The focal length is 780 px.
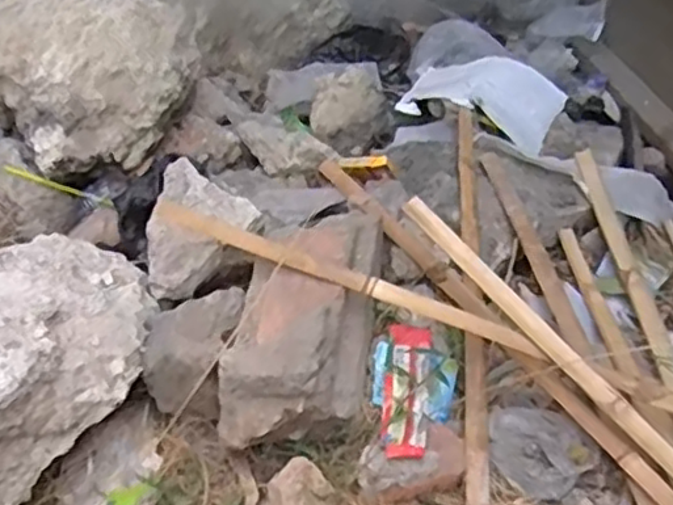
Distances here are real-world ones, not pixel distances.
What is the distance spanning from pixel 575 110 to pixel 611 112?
0.070m

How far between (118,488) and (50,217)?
0.442 meters

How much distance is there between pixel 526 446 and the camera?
92.7 cm

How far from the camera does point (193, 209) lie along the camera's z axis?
1048mm

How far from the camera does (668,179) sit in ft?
4.101

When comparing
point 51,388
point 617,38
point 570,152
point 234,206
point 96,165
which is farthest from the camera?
point 617,38

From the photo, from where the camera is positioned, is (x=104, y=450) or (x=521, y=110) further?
(x=521, y=110)

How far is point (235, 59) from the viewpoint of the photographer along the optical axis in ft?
4.889

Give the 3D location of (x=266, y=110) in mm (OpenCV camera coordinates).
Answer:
(-125, -255, 1403)

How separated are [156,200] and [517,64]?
69.7 centimetres

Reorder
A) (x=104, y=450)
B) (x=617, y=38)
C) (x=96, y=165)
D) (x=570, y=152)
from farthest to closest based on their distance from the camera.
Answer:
(x=617, y=38) → (x=570, y=152) → (x=96, y=165) → (x=104, y=450)

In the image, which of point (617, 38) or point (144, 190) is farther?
point (617, 38)

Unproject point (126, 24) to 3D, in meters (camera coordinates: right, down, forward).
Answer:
(-0.307, -0.334, 1.146)

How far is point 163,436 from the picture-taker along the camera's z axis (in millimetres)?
929

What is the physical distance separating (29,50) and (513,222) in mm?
765

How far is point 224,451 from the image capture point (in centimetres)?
90.9

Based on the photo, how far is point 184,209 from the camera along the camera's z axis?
41.11 inches

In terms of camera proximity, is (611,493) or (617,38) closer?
(611,493)

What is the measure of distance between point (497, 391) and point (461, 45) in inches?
28.08

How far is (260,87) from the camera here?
1.432m

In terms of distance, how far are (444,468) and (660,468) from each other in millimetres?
238

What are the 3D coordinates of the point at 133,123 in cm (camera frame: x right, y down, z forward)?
(-29.7, -18.8, 114.6)

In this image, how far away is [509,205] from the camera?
115.0 centimetres
